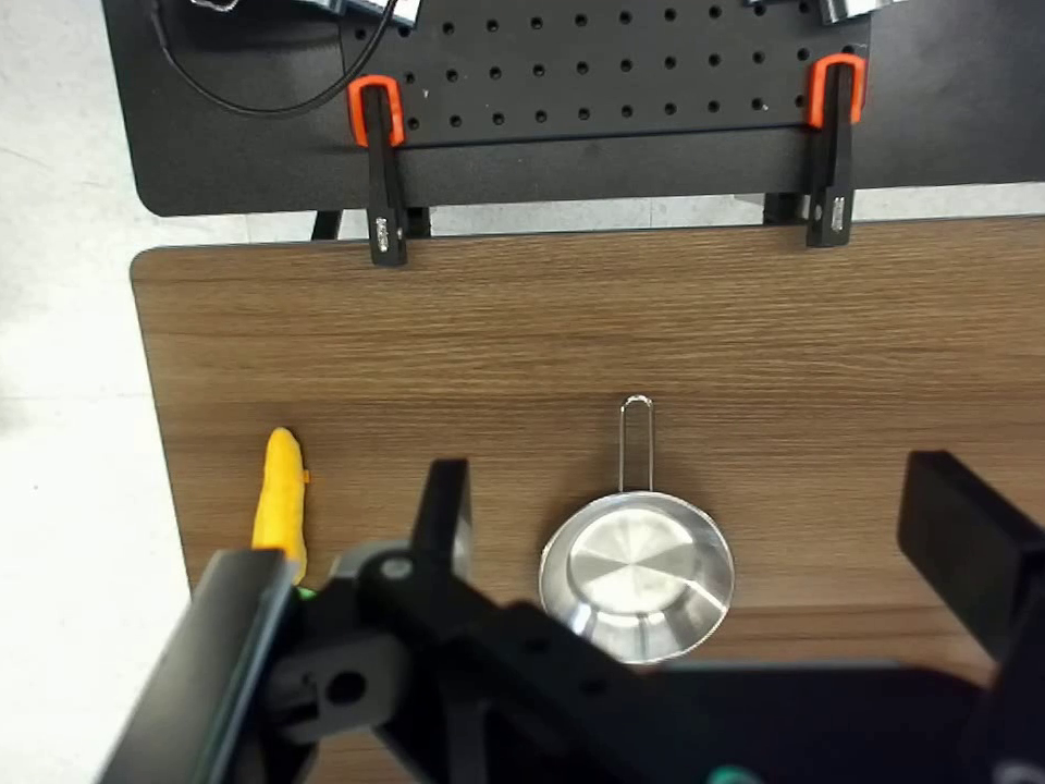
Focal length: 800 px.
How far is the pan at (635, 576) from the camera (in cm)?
58.0
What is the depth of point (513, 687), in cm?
8.5
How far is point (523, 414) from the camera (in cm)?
54.3
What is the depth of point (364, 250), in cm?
50.6
